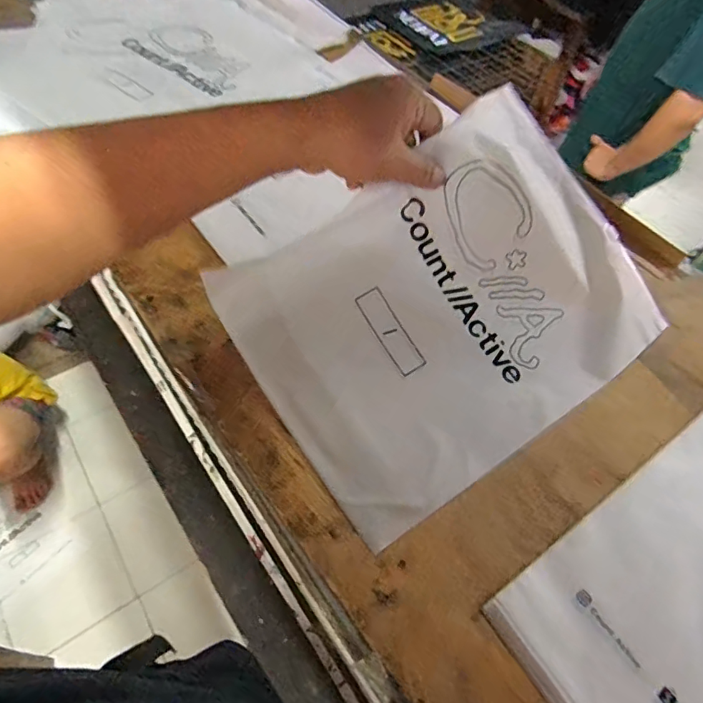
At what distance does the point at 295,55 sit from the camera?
70.4cm

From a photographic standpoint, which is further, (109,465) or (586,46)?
(586,46)

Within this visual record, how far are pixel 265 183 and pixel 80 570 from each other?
1.418 metres

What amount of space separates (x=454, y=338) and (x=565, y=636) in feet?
0.730

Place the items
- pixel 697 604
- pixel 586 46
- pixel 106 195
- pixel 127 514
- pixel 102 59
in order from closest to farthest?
pixel 106 195 → pixel 697 604 → pixel 102 59 → pixel 127 514 → pixel 586 46

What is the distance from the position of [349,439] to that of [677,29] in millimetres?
1355

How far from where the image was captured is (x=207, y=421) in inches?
14.93

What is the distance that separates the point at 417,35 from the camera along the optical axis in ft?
6.435

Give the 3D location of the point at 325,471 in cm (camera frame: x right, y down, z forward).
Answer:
(-1.8, 8.6, 35.1)

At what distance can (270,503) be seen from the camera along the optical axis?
1.119 feet

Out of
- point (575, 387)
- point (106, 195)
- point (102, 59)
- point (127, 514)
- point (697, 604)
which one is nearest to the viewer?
point (106, 195)

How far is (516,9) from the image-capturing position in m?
2.276

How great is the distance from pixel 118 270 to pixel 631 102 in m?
1.353

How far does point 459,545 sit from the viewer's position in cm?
33.1

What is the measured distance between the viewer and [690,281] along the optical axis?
0.504 m

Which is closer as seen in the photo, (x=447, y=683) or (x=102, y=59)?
(x=447, y=683)

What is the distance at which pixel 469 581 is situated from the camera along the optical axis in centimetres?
31.8

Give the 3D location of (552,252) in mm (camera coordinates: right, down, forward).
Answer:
(177, -87, 434)

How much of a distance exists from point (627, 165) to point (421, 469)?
124.5cm

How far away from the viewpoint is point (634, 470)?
14.70 inches

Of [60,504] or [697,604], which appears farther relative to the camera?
[60,504]

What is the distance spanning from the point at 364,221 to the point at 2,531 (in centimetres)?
161.2

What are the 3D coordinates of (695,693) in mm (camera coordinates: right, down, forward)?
(204, 203, 292)
